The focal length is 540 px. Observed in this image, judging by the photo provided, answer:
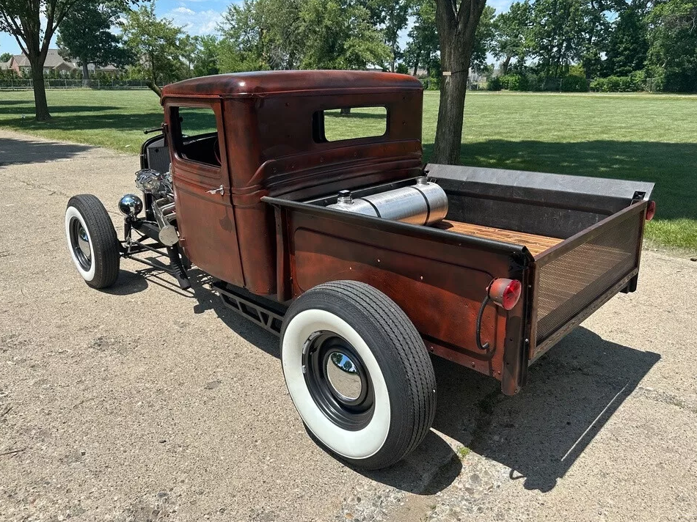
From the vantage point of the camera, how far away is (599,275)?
2846 millimetres

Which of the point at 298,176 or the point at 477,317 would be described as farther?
the point at 298,176

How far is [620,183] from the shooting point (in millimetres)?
3221

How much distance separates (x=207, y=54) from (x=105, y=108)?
18.4m

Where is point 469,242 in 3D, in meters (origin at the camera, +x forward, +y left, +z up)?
(2.16, -0.48, 0.08)

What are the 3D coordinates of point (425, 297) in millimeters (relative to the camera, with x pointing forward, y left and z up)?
(2463, -350, -165)

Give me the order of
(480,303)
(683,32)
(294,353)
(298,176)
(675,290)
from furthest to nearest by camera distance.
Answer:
1. (683,32)
2. (675,290)
3. (298,176)
4. (294,353)
5. (480,303)

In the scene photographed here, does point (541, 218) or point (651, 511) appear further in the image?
point (541, 218)

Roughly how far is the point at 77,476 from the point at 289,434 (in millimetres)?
1012

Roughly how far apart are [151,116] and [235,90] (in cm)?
2193

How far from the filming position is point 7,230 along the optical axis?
652cm

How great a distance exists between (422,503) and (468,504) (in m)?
0.20

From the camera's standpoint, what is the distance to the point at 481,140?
14.5 m

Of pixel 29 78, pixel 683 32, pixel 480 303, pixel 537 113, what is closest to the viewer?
pixel 480 303

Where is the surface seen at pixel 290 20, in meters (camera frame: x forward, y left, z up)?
(30.79, 3.33, 13.74)

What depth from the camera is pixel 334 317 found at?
7.83ft

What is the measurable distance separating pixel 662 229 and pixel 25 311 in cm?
641

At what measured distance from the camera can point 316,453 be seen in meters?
2.71

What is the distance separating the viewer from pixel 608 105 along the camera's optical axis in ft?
98.6

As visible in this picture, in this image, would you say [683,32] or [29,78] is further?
[29,78]

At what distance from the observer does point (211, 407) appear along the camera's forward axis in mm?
3099

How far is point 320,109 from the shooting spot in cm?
328

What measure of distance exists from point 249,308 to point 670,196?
22.4 ft
